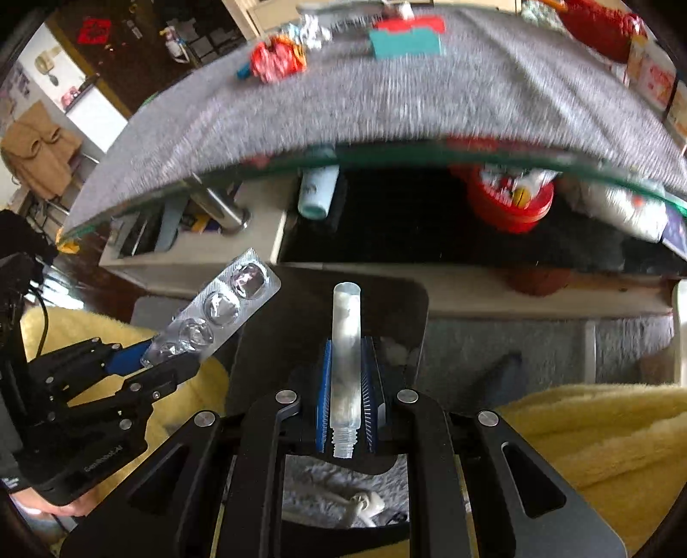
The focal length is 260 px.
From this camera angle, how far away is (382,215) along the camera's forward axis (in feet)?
1.020

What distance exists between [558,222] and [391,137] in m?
0.278

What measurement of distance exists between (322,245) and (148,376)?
24.3 cm

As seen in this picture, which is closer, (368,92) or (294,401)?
(294,401)

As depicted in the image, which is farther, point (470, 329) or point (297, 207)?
point (470, 329)

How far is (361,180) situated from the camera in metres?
0.338

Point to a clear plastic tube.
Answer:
(345,343)

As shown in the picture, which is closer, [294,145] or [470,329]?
[294,145]

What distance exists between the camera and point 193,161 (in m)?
0.169

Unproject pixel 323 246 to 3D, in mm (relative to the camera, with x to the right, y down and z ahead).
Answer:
(-23, -43, 317)

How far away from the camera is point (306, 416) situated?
0.071 meters

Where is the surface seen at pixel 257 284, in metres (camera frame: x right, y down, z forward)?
(-0.052, 0.001, 0.154)

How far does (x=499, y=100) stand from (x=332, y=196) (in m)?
0.231

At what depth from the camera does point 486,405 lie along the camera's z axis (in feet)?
1.140

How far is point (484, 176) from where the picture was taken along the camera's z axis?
24.2cm

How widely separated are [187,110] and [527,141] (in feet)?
1.185

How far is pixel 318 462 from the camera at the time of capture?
408 mm

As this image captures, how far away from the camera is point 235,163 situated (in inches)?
5.90
